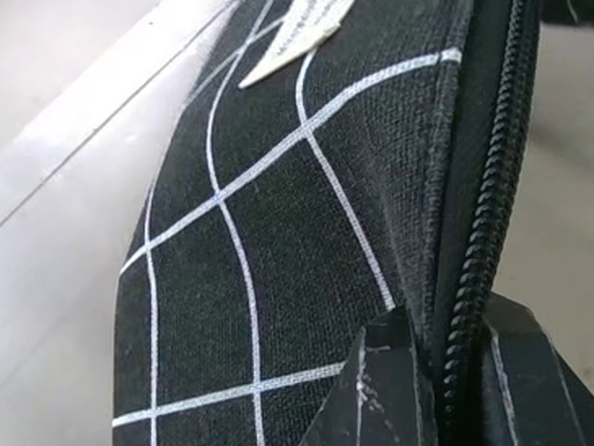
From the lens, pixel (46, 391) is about 17.3 centimetres away.
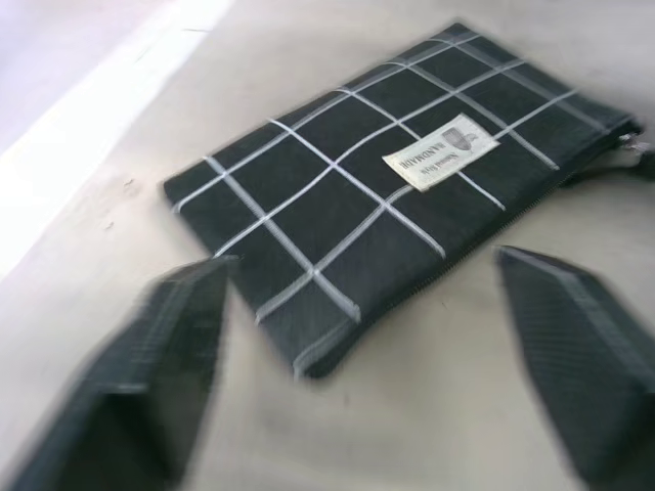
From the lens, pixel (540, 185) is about 16.7 centimetres away.
